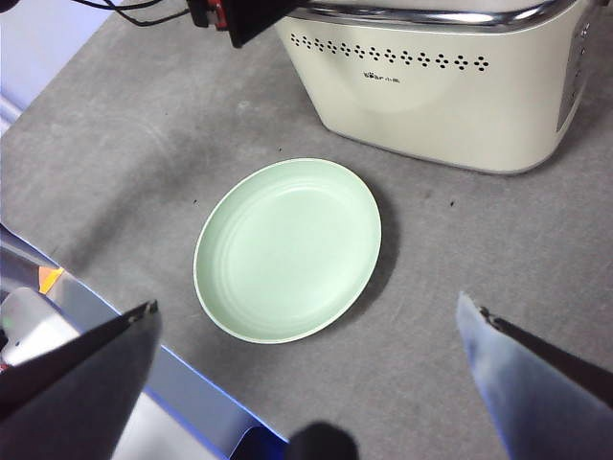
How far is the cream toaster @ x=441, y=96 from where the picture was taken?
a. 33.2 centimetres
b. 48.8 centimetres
a.
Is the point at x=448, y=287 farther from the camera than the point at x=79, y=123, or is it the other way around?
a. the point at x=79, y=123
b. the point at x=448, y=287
a.
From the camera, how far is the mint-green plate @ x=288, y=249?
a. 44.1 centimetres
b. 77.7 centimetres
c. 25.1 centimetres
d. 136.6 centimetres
a.
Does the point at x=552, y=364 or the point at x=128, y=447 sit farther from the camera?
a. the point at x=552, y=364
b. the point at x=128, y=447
b.
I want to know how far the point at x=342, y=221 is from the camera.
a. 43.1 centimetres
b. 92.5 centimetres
a.
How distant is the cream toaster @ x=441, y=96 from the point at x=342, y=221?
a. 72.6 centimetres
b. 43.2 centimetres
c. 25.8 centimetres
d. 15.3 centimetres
d.
